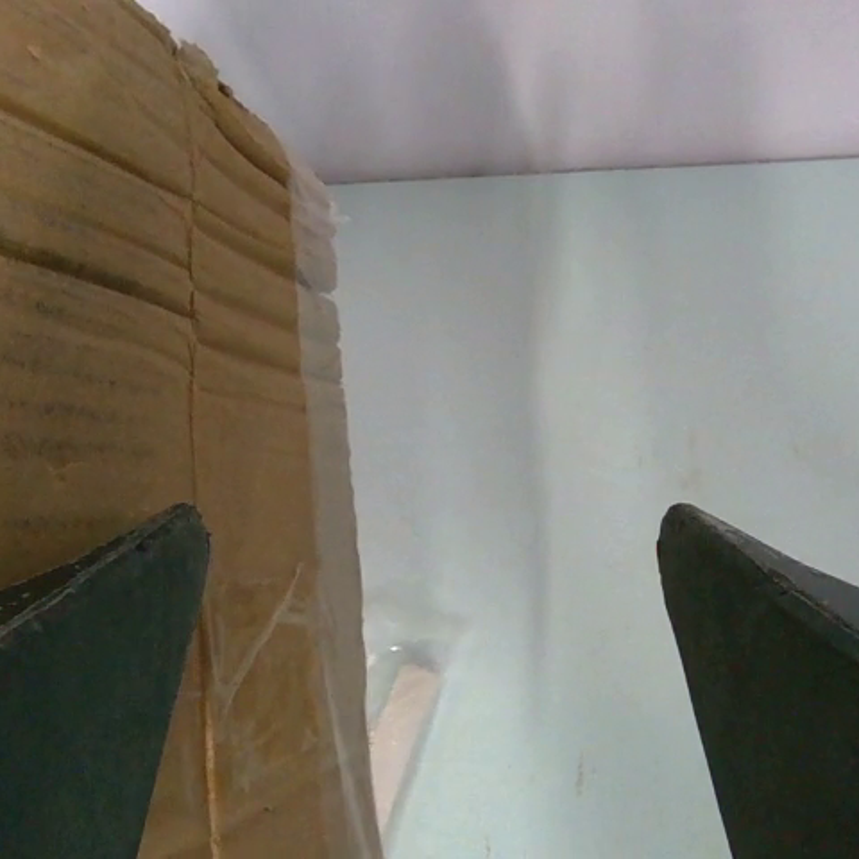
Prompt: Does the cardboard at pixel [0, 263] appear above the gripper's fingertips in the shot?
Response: yes

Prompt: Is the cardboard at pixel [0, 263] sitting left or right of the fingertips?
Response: left

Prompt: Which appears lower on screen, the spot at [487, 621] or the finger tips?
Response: the spot at [487, 621]

